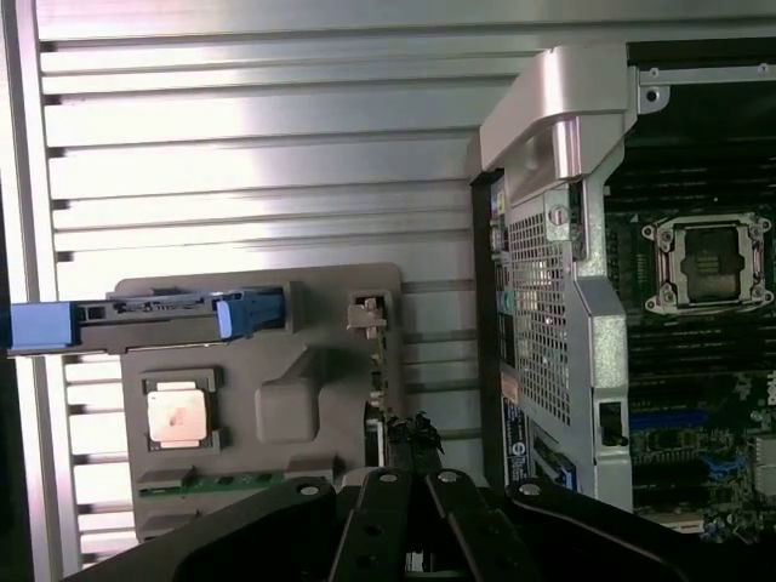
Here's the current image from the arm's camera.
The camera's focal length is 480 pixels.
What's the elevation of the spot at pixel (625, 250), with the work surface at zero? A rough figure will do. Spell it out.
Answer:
Two centimetres
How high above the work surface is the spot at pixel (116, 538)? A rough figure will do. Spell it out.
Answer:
Zero centimetres
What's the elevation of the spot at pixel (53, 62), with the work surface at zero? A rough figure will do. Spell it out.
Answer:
Zero centimetres
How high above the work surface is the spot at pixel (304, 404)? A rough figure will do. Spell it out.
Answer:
Fifteen centimetres
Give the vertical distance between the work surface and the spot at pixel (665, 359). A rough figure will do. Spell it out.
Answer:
Two centimetres
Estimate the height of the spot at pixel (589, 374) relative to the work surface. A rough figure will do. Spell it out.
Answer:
Sixteen centimetres
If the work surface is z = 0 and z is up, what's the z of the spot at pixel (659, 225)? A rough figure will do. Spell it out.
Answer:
Two centimetres
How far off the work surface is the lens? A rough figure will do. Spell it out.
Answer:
Thirty-seven centimetres
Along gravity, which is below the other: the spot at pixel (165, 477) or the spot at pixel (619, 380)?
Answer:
The spot at pixel (165, 477)
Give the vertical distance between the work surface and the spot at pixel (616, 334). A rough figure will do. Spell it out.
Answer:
Seventeen centimetres
